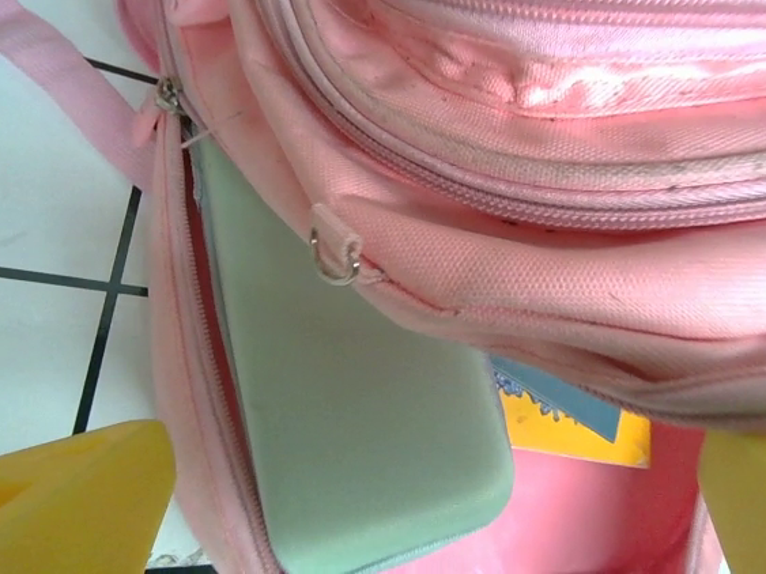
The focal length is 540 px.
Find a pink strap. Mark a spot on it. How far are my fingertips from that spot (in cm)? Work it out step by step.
Where the fingertips would meet: pixel (436, 446), depth ≈ 9.4 cm
Pink strap: pixel (30, 42), depth ≈ 22.6 cm
Ahead = object depth − fingertip depth = 22.6 − 9.4 = 13.2 cm
Right of the fingertips ≈ -17.0 cm
Down from the fingertips ≈ -12.2 cm
Distance = √(ahead² + right² + down²) = √(13.2² + (-17.0)² + (-12.2)²) = 24.7 cm
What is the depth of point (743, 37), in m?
0.09
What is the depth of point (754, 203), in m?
0.09
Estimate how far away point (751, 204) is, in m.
0.09
